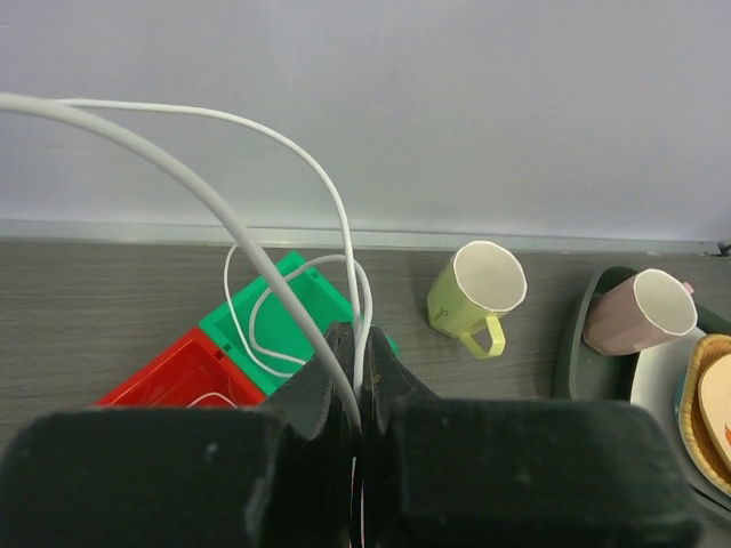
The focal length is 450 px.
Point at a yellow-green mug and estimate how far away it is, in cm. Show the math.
Pixel: (481, 284)
Endpoints: (458, 337), (503, 248)
Size in the image = √((503 - 458)² + (337 - 248)²) = 100 px
Actual size ≈ 11.0 cm
Depth = focal length × actual size / size in the image = 450 × 11.0 / 100 = 49.5 cm
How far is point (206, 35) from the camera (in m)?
0.33
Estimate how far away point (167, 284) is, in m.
0.49
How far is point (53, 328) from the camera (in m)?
0.44
